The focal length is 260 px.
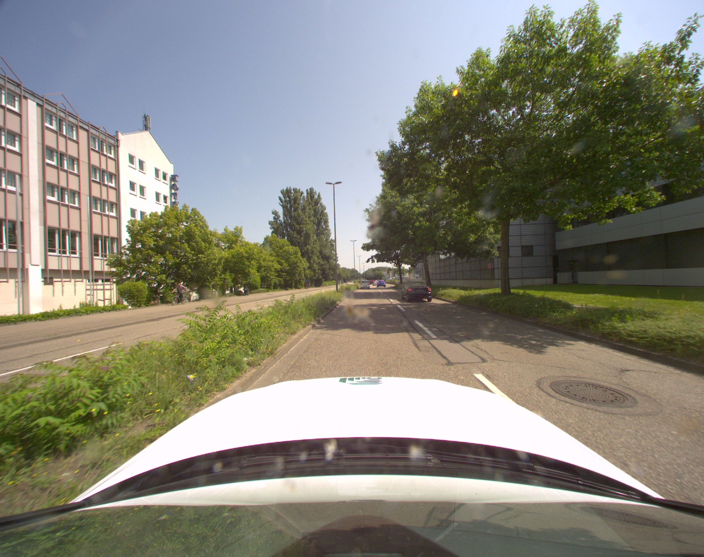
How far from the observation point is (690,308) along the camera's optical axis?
9.40 metres

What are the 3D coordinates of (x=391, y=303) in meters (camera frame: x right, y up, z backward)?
(2.42, -1.81, -18.45)

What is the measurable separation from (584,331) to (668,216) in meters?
17.7

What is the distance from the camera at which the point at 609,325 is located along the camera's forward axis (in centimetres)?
592

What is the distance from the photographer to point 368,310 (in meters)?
13.9

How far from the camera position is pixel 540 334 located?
7.40 meters

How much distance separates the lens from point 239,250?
32450 millimetres

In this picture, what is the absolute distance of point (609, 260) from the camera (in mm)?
20895

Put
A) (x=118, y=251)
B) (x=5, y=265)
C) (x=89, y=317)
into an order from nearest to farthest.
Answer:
(x=89, y=317), (x=5, y=265), (x=118, y=251)

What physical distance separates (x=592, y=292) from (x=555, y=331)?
12744 mm

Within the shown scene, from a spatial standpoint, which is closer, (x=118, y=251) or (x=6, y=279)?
(x=6, y=279)

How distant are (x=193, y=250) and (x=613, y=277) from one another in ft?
112

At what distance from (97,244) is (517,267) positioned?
43.3 meters

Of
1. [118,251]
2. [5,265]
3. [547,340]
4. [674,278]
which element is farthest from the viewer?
[118,251]

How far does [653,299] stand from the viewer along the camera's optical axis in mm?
11967

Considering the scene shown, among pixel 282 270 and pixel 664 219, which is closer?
pixel 664 219

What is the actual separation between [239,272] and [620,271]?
3654 centimetres

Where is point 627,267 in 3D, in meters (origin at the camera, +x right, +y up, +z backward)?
(20.05, 0.72, -19.56)

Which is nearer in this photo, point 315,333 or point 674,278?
point 315,333

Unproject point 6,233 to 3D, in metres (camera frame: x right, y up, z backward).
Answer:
(-24.76, 3.05, -18.61)

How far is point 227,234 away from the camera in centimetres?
3277

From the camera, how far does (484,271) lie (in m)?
29.7

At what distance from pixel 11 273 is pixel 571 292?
39.2 m
